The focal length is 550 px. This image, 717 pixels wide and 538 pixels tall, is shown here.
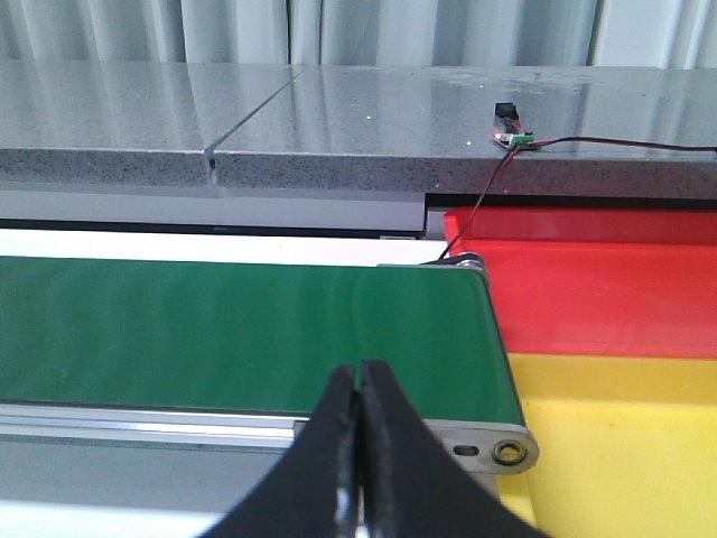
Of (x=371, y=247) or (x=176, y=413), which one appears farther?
(x=371, y=247)

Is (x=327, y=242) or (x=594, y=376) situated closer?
(x=594, y=376)

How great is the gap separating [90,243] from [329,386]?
0.566 metres

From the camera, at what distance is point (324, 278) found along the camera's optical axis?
0.380 meters

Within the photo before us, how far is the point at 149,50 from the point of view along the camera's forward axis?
126.6cm

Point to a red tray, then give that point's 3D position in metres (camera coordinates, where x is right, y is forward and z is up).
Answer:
[605,291], at (0.224, 0.498, -0.032)

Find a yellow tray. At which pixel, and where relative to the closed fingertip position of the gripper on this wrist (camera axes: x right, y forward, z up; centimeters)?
(627, 436), offset (16.4, 22.4, -7.8)

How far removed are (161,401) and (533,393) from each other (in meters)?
0.236

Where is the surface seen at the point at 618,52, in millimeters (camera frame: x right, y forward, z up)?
(542, 1144, 419)

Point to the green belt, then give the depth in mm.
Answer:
(247,331), 326 mm

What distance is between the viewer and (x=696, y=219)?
0.561 m

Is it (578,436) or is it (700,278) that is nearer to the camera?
(578,436)

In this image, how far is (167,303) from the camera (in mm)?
354

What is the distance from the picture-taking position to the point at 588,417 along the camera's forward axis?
354mm

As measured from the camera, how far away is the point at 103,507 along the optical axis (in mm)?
301

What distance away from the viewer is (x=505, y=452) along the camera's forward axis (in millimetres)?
260

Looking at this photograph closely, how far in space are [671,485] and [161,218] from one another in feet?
1.721

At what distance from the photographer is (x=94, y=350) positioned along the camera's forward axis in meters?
0.310

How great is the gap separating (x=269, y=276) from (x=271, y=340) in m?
0.075

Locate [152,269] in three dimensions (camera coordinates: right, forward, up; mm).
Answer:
(-144, 394, -10)

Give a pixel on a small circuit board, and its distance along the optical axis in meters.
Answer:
[514, 138], 0.550 meters
